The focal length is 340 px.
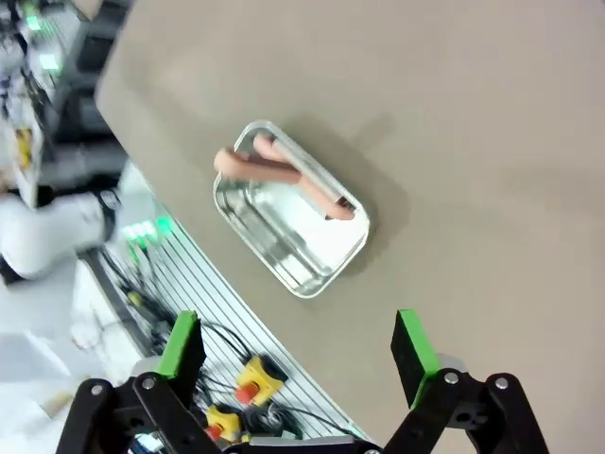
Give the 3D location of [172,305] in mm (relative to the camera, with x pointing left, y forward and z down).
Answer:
(336, 823, 184)

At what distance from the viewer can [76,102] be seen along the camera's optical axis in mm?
1713

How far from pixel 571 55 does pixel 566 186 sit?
135mm

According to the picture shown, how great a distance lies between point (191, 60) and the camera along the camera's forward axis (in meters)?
0.477

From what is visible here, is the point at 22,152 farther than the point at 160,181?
Yes

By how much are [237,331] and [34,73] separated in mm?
1547

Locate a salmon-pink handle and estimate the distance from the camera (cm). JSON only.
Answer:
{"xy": [285, 176], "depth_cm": 32.3}

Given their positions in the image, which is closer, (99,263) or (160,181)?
(160,181)

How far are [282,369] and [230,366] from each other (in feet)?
0.493

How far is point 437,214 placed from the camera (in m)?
0.334

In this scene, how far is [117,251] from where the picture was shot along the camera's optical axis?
2.476 feet

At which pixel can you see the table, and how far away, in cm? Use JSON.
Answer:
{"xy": [474, 113], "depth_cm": 29.8}

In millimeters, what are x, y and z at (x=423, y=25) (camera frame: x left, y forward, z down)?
(-128, 304, -221)

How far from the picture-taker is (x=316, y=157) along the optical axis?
395 millimetres

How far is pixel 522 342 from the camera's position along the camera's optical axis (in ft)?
0.994

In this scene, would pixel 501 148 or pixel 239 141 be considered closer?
pixel 501 148

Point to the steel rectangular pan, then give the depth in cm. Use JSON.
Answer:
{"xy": [292, 283], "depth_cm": 37.8}

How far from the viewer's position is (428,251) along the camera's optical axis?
13.58 inches

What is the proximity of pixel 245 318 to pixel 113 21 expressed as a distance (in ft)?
4.662

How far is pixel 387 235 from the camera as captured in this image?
367 mm
